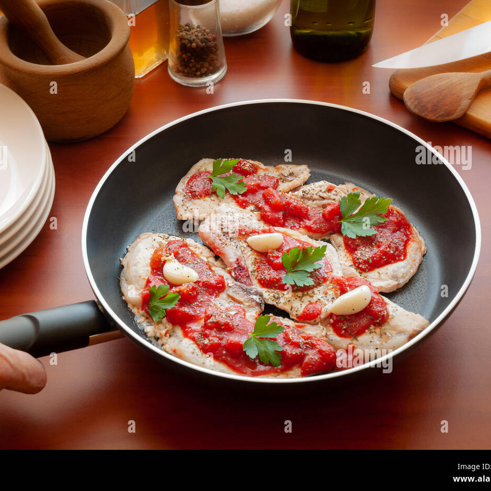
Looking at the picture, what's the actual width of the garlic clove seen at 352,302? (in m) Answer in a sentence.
The true width of the garlic clove seen at 352,302 is 0.015 metres.
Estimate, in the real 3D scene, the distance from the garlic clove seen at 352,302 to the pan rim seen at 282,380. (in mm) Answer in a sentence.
From the garlic clove seen at 352,302 to the pan rim seen at 282,380 it is 101 millimetres.
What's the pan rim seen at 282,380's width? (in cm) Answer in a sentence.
The width of the pan rim seen at 282,380 is 25.6 centimetres.
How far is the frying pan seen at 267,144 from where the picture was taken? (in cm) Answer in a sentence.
The range from the camera to the frying pan seen at 267,144 is 70.8 centimetres.
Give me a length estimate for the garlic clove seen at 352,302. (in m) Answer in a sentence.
The true length of the garlic clove seen at 352,302, not its pixel size, is 0.031 metres.
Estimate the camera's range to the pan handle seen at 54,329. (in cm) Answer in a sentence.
The range from the camera to the pan handle seen at 54,329 is 53.9 centimetres.
